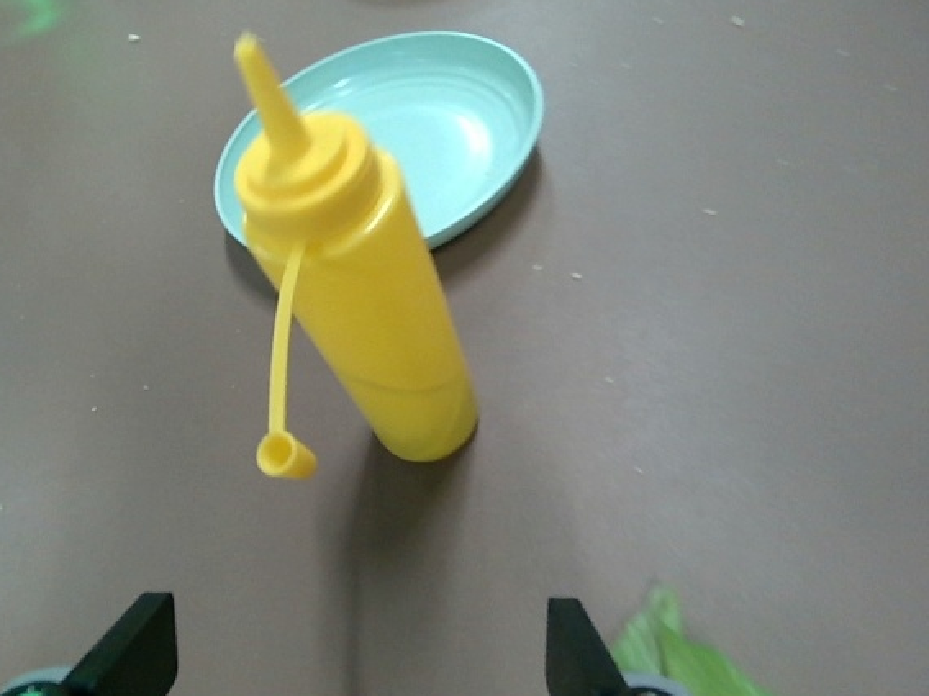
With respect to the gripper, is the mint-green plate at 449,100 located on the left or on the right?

From what I can see, right.

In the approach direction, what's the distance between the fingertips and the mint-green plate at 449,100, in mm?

256mm or so.

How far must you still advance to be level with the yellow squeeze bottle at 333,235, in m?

The yellow squeeze bottle at 333,235 is 0.010m ahead.

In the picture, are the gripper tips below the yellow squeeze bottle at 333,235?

Yes.

